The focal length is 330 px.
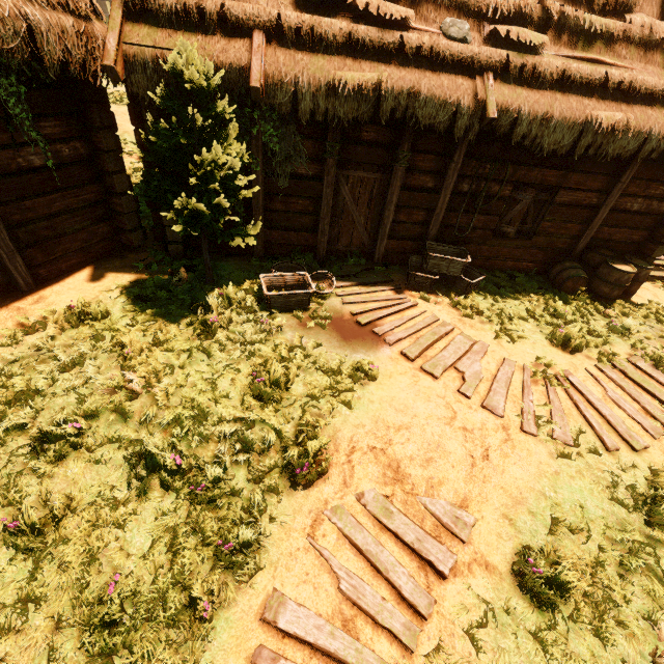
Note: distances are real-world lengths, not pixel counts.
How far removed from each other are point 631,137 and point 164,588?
10342mm

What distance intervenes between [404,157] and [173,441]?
253 inches

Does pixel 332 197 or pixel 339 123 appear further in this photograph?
pixel 332 197

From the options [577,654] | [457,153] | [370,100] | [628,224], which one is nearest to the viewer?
[577,654]

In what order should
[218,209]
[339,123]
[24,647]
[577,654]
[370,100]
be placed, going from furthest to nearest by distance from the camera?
[339,123] → [370,100] → [218,209] → [577,654] → [24,647]

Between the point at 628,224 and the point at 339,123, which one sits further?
the point at 628,224

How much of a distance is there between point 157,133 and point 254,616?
632 cm

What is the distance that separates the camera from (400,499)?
4219 mm

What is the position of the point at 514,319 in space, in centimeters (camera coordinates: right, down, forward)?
(391, -28, 712)

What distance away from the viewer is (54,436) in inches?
158

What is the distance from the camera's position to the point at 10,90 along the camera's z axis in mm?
4688

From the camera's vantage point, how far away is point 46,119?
523cm

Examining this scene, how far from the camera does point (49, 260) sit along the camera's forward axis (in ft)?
19.8

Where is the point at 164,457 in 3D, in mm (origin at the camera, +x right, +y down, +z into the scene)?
(-2100, 1567, 4160)

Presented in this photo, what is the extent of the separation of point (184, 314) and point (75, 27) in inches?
169

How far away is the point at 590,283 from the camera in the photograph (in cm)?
812

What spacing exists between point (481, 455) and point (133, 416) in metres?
4.71

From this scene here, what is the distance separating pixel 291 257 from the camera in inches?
308

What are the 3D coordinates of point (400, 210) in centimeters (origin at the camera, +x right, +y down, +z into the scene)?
(154, -272, 742)

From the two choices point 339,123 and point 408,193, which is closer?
point 339,123

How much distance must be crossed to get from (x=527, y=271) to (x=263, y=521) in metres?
8.67

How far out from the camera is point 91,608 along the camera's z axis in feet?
10.4

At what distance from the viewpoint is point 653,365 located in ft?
20.9
